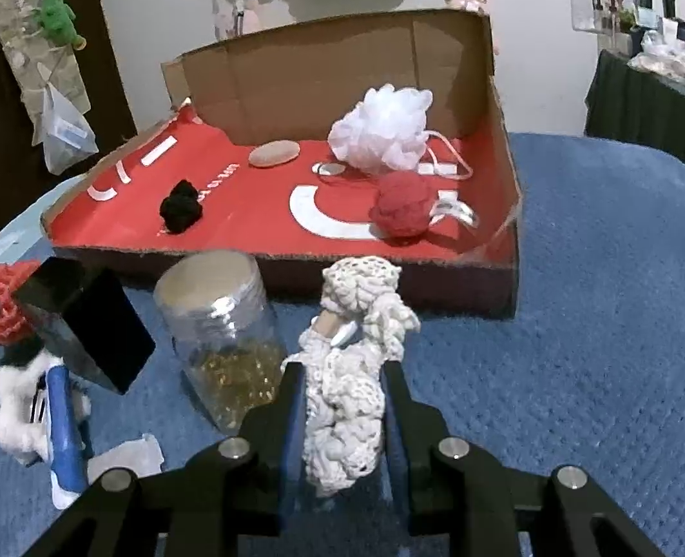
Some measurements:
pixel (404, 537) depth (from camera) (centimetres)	12.2
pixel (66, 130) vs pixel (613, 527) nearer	pixel (613, 527)
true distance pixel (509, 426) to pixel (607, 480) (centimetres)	5.2
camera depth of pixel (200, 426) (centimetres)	17.3
